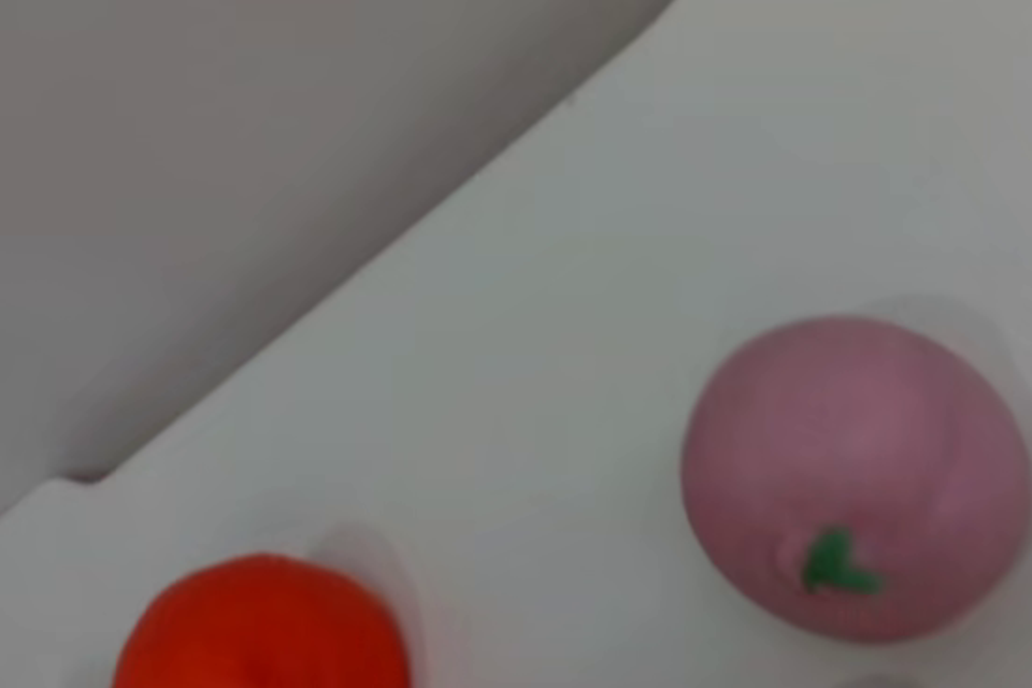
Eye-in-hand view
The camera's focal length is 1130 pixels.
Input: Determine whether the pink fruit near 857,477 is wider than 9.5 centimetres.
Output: no
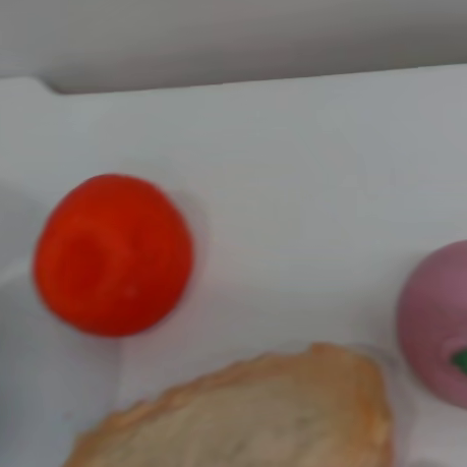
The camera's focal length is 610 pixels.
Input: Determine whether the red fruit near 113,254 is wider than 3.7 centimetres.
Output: yes
